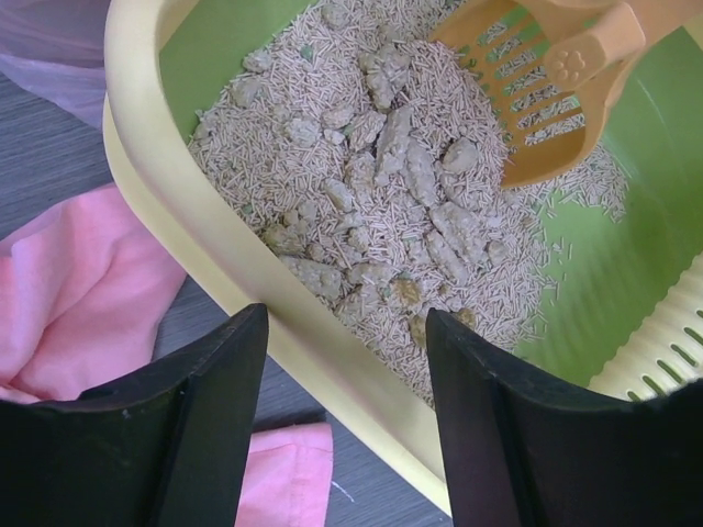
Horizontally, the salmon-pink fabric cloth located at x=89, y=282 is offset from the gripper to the left.
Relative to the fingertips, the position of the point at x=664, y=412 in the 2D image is lower.
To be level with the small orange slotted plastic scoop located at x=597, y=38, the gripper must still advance 0.083 m.
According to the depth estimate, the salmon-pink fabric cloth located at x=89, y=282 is 0.251 m from the camera.
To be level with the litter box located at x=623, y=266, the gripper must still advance 0.117 m.
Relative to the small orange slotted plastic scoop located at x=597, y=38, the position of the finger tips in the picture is lower.
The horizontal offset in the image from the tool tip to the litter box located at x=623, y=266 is 0.200 m to the right.
